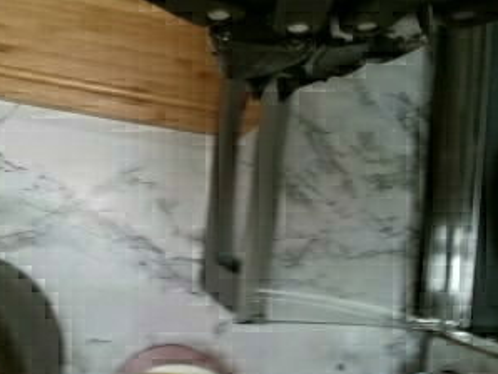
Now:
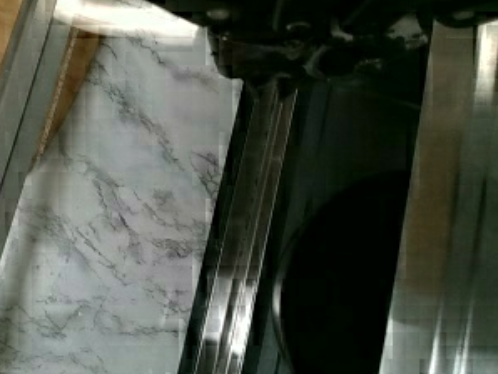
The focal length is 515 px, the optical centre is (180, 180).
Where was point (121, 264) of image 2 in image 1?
[338, 201]
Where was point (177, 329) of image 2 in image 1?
[393, 250]
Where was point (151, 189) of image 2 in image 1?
[354, 132]
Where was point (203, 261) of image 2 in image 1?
[409, 189]
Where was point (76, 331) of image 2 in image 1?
[310, 260]
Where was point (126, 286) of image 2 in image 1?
[345, 218]
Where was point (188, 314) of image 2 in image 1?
[402, 236]
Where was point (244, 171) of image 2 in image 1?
[448, 106]
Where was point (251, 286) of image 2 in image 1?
[472, 204]
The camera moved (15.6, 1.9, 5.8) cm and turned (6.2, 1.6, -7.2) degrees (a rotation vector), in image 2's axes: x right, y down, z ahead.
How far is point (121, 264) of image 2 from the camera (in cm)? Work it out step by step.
In image 1: (338, 201)
Lens distortion: small
Corrected for the turn = (338, 201) rotated by (-6.2, -1.6, 7.2) degrees = (317, 276)
Parallax in x = 317 - 121 = 196 px
Pixels from centre = 317 - 180 = 137 px
Depth = (focal length × move right - pixels from centre × move ahead) / parallax = (515 × 15.6 - 137 × 5.8) / 196 = (8034 - 794.6) / 196 = 7239.4 / 196 = 36.9 cm
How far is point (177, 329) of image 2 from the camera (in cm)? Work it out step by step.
In image 1: (393, 250)
Lens distortion: small
Corrected for the turn = (393, 250) rotated by (-6.2, -1.6, 7.2) degrees = (367, 332)
Parallax in x = 367 - 177 = 190 px
Pixels from centre = 367 - 180 = 187 px
Depth = (focal length × move right - pixels from centre × move ahead) / parallax = (515 × 15.6 - 187 × 5.8) / 190 = (8034 - 1084.6) / 190 = 6949.4 / 190 = 36.6 cm
